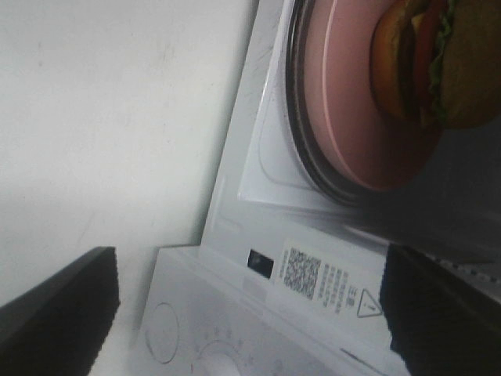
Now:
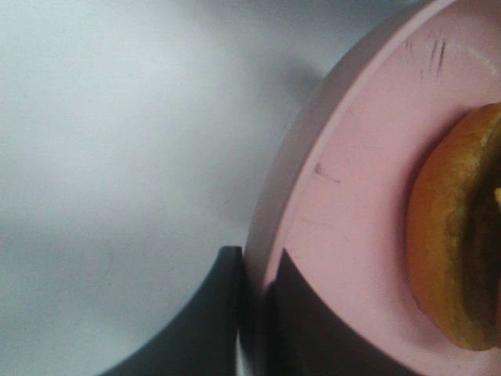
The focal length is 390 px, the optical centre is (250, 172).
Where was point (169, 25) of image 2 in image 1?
out of view
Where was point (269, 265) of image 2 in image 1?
moved
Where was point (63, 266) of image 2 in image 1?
out of view
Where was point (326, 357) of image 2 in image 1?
on the gripper
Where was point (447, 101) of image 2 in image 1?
out of view
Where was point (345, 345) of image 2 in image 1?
on the gripper
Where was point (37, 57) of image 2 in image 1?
out of view
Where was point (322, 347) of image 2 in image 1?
on the gripper
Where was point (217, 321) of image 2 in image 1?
on the gripper
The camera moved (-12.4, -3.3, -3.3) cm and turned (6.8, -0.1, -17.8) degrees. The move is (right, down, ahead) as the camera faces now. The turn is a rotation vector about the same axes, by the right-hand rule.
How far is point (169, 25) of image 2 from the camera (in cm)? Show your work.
Match in image 1: out of view, so can't triangulate
Estimated depth ≈ 20.3 cm
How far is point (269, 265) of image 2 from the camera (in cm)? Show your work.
Match in image 1: it moved, so can't triangulate
Estimated depth ≈ 9.2 cm
